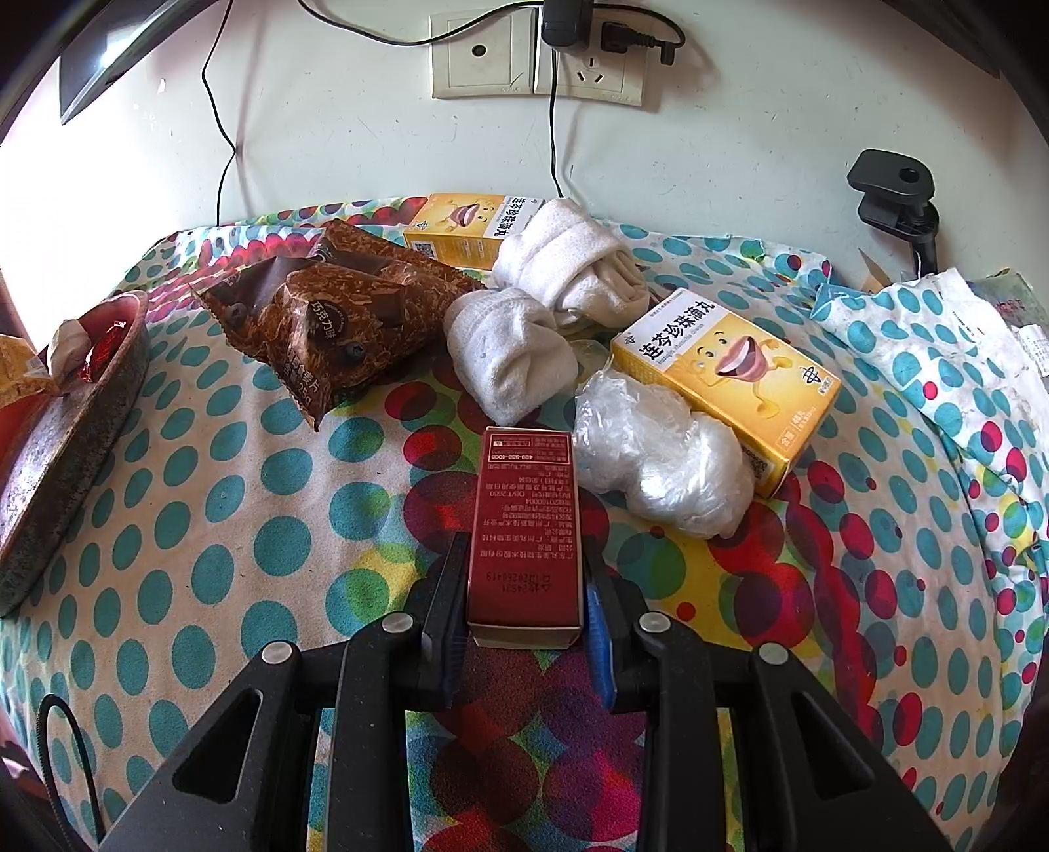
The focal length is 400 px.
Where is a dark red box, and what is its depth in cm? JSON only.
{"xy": [524, 524], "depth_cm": 10.5}
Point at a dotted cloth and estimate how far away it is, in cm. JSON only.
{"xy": [229, 497], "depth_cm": 13.7}
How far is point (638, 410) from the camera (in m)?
0.121
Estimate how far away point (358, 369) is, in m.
0.155
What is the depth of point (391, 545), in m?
0.128
